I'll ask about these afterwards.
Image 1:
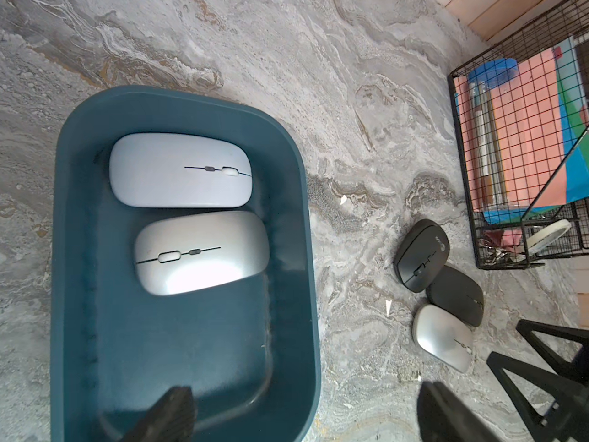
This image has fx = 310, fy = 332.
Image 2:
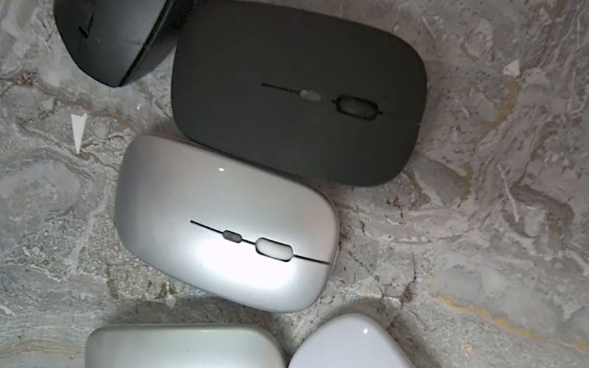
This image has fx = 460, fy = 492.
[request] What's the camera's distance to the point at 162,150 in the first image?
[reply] 9.7 inches, roughly.
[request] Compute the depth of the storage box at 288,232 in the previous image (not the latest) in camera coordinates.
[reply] Looks like 10.7 inches.
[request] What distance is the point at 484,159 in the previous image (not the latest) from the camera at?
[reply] Around 17.9 inches.
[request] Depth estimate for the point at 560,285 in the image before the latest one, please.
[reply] About 23.0 inches.
